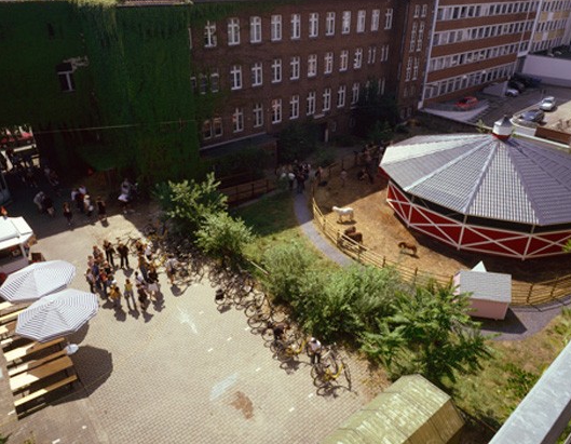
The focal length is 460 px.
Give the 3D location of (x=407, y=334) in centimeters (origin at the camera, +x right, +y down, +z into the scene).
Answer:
(372, 341, 1399)

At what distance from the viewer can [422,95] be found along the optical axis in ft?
152

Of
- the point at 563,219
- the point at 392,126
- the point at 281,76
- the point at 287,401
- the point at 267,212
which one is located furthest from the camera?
the point at 392,126

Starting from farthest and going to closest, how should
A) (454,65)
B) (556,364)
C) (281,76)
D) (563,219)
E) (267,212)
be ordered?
(454,65)
(281,76)
(267,212)
(563,219)
(556,364)

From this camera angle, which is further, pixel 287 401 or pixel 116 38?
pixel 116 38

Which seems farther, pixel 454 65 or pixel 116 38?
pixel 454 65

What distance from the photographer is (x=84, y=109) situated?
31332 millimetres

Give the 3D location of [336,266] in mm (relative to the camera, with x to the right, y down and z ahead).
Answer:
(2533, 2180, 22797)

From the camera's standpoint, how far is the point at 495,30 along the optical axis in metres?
52.3

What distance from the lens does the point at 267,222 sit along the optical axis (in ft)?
87.8

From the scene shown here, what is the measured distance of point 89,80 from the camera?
3092 centimetres

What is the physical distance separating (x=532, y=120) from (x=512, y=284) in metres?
30.1

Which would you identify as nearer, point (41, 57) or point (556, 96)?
point (41, 57)

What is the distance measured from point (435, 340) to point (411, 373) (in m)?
1.39

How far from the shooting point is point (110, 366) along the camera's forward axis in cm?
1714

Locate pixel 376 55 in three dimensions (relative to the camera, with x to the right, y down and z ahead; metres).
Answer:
(8.05, -14.74, 39.88)

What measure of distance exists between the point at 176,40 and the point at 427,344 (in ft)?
72.3

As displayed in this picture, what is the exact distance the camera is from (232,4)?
1128 inches

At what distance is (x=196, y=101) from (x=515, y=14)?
44.8 metres

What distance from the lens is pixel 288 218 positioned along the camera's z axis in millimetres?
27095

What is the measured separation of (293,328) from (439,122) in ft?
108

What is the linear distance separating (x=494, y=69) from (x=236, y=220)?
155ft

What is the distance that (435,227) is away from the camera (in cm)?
2503
